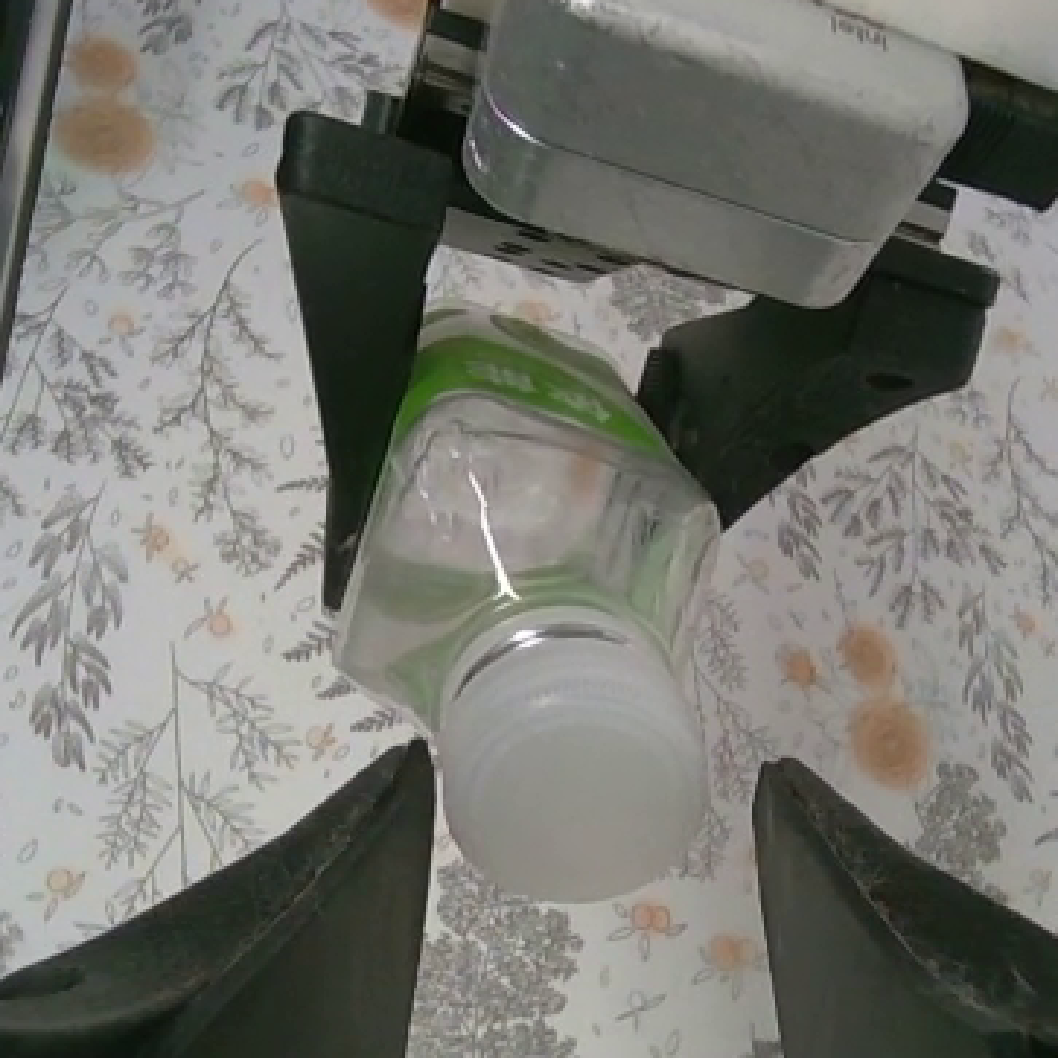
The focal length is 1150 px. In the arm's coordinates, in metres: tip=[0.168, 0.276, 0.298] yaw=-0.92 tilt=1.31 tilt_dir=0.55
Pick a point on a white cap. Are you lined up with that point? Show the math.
White cap: at (572, 741)
Spot straight below the gripper: (592, 781)
Gap right in the picture ≈ -0.008 m
Gap up in the picture ≈ 0.000 m
Picture right, in the arm's axes = (cos(yaw), sin(yaw)) = (cos(-0.92), sin(-0.92)) = (0.606, -0.796)
Picture up, in the arm's axes = (-sin(yaw), cos(yaw)) = (0.796, 0.606)
Move = gap right · picture right + gap up · picture up = -0.008 · (0.606, -0.796) + 0.000 · (0.796, 0.606) = (-0.005, 0.006) m
Target = tip + move = (0.168, 0.276) + (-0.005, 0.006) = (0.163, 0.282) m
Length of the move = √((-0.005)² + 0.006²) = 0.008 m
Lined up (within 0.02 m)? 0.008 < 0.02, so yes
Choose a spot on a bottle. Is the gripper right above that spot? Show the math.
Bottle: at (537, 543)
Spot straight below the gripper: (592, 781)
Gap right in the picture ≈ -0.008 m
Gap up in the picture ≈ 0.035 m
Picture right, in the arm's axes = (cos(yaw), sin(yaw)) = (cos(-0.92), sin(-0.92)) = (0.606, -0.796)
Picture up, in the arm's axes = (-sin(yaw), cos(yaw)) = (0.796, 0.606)
Move = gap right · picture right + gap up · picture up = -0.008 · (0.606, -0.796) + 0.035 · (0.796, 0.606) = (0.023, 0.028) m
Target = tip + move = (0.168, 0.276) + (0.023, 0.028) = (0.191, 0.304) m
Length of the move = √(0.023² + 0.028²) = 0.036 m
Lined up (within 0.02 m)? 0.036 ≥ 0.02, so no
